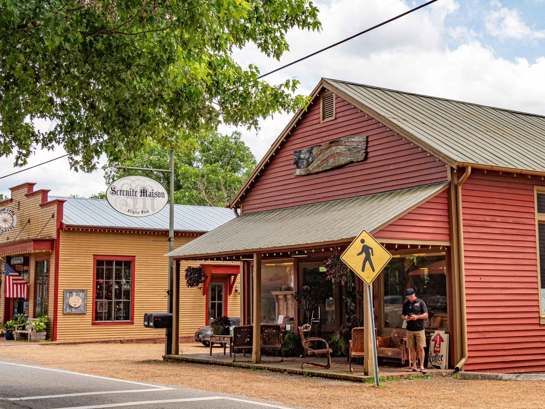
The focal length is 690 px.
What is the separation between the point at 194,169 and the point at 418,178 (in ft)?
130

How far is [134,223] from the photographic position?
26.8 meters

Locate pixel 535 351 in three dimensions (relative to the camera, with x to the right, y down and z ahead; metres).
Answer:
(5.33, 2.97, 13.71)

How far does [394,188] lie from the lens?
14.8 m

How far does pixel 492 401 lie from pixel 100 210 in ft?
66.9

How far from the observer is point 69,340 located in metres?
24.8

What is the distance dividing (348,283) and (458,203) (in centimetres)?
420

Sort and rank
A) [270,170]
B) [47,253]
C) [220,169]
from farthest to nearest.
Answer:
[220,169] > [47,253] > [270,170]

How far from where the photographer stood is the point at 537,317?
1381cm

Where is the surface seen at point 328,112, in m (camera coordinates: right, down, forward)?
(1.40, -2.27, 16.91)

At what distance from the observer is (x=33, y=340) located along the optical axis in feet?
81.4

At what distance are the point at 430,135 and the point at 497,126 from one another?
331 centimetres

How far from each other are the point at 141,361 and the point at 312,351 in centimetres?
574

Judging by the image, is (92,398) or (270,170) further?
(270,170)

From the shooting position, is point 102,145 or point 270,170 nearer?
point 102,145

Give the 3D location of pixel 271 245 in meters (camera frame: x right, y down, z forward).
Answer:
(-0.02, 0.84, 14.09)

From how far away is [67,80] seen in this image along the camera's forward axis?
1013cm

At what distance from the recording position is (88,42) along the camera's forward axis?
9738 mm

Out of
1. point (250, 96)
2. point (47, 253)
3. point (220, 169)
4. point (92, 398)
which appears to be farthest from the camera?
point (220, 169)

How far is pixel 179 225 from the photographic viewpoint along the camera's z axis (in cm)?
2801

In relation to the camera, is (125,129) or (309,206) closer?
(125,129)

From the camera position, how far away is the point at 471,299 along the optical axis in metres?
13.0

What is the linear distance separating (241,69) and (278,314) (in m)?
8.18
